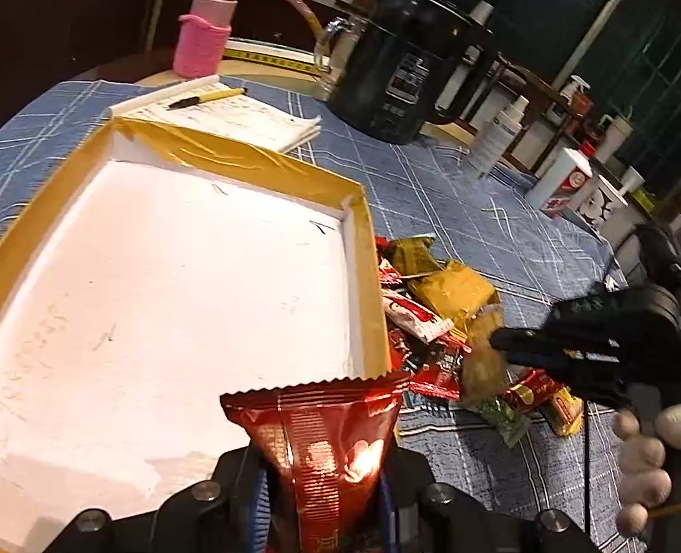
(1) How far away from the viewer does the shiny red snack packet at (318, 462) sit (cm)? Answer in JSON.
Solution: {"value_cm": 8.8}
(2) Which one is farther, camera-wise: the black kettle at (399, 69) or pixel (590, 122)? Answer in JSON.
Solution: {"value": "pixel (590, 122)"}
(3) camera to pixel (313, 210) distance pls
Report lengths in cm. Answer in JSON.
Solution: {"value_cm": 33.5}
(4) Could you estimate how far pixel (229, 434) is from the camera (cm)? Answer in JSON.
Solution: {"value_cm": 17.7}
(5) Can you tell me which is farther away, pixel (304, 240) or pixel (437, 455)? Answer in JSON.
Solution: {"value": "pixel (304, 240)"}
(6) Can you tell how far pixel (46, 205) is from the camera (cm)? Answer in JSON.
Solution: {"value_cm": 19.0}
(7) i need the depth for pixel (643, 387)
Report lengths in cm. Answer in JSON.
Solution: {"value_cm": 15.4}
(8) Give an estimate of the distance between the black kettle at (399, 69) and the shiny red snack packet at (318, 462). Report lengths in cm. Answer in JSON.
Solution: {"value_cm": 50.7}
